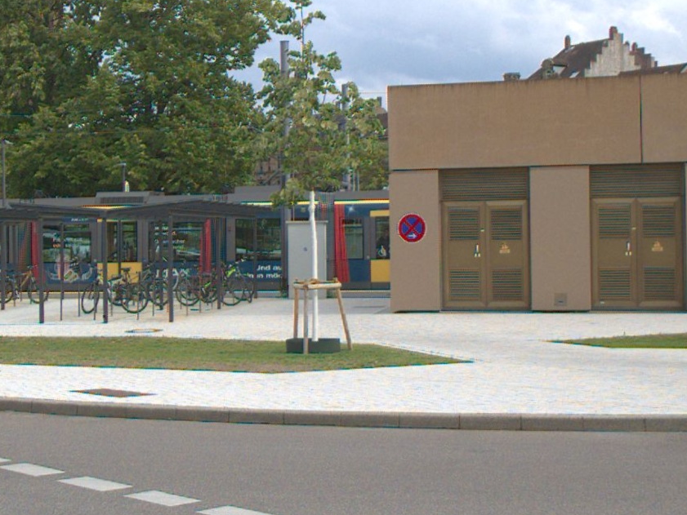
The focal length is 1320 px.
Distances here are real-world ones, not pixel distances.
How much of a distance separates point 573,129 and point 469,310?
410 centimetres

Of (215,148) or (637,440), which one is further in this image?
(215,148)

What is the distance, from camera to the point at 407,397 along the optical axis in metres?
12.6

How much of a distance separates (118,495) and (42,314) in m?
24.7

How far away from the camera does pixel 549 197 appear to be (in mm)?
27582

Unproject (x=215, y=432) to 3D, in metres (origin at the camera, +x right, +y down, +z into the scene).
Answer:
(-1.06, 1.38, 10.91)

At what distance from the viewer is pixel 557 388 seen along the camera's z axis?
13844 millimetres

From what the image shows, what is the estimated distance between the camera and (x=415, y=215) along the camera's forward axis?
2795cm

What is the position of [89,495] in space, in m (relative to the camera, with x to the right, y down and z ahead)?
(-1.51, 1.35, 7.79)

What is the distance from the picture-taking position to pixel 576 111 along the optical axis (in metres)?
27.5

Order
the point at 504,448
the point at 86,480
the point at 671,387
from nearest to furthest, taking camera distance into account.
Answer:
the point at 86,480 → the point at 504,448 → the point at 671,387

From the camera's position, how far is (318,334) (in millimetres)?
24571

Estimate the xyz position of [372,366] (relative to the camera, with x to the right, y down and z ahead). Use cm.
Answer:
(35, 132, 1690)

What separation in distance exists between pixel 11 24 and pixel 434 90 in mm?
55087

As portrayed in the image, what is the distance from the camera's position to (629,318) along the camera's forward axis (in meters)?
25.5

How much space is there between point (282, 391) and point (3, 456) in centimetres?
451

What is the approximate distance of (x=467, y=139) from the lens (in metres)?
27.8

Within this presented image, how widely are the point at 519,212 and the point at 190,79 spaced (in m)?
48.6

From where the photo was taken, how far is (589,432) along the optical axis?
1097 centimetres

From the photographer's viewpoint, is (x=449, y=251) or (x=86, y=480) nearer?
(x=86, y=480)

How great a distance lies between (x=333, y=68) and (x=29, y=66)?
194 feet

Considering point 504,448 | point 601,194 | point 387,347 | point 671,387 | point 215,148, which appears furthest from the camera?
point 215,148

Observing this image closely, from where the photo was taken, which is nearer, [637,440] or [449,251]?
[637,440]
